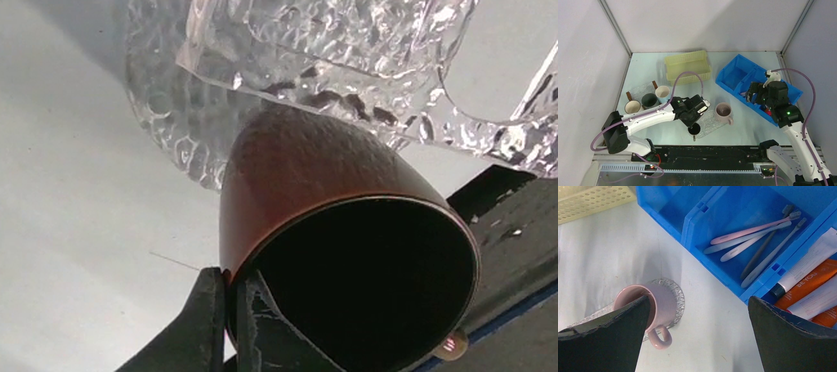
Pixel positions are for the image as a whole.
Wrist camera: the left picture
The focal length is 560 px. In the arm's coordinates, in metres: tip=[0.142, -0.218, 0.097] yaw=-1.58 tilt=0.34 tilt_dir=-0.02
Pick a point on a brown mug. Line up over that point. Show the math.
Brown mug: at (310, 179)
Spot straight below the gripper: (237, 148)
Gap right in the picture ~ 0.018 m
Gap up in the picture ~ 0.030 m, after correcting for the viewing angle (in raw pixels, the point is below the landing spot)
Picture right, in the arm's axes = (cos(yaw), sin(yaw)) = (cos(-1.58), sin(-1.58)) = (-0.009, -1.000)
Picture up, in the arm's axes = (-sin(yaw), cos(yaw)) = (1.000, -0.009)
Move = gap right * picture right + gap up * picture up = 0.018 * (-0.009, -1.000) + 0.030 * (1.000, -0.009) = (0.030, -0.018) m
Goal = tip + move = (0.142, -0.218) + (0.030, -0.018) = (0.172, -0.236) m
Length of the move = sqrt(0.030**2 + (-0.018)**2) = 0.035 m
Lined up before moving (within 0.02 m)? 0.035 >= 0.02, so no
